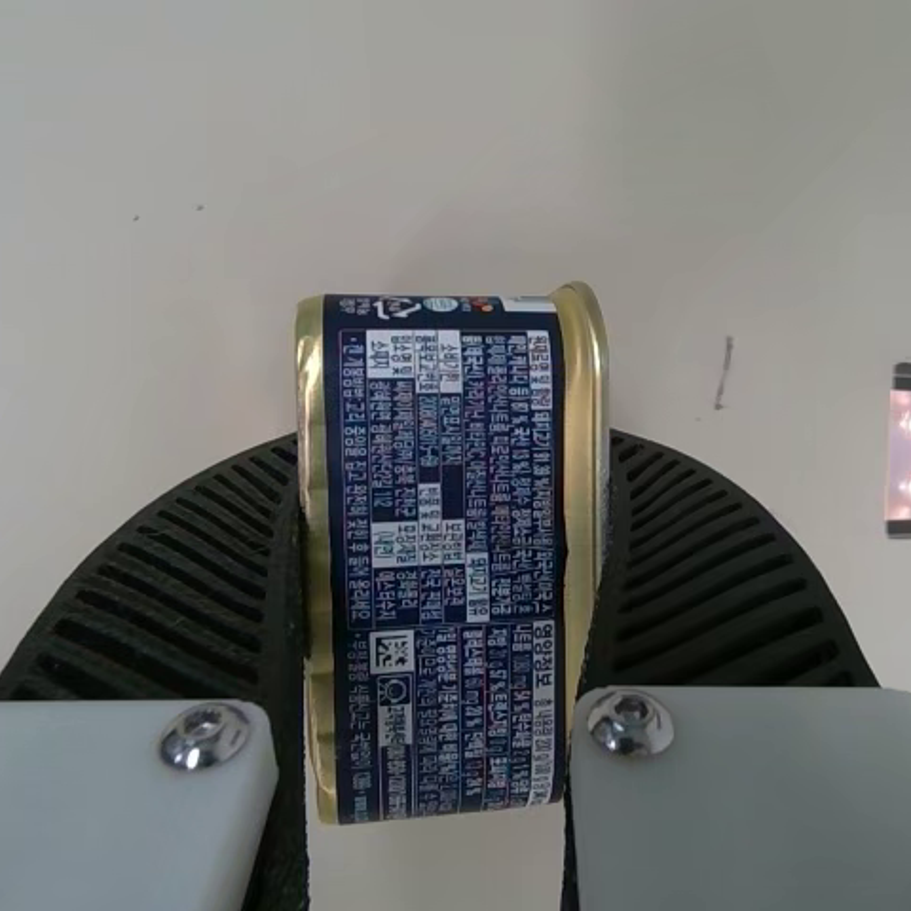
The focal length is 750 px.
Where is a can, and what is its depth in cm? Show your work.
Position in the image: (454, 412)
Edge pixels: (449, 296), (465, 811)
Span in pixels = √((465 - 449)² + (811 - 296)²) = 515 px
True span ≈ 7.8 cm
Distance from the camera = focal length · true span / span in pixels = 750 · 7.8 / 515 = 11.4 cm
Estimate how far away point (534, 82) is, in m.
0.208
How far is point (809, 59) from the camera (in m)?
0.236
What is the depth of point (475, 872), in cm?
21.2
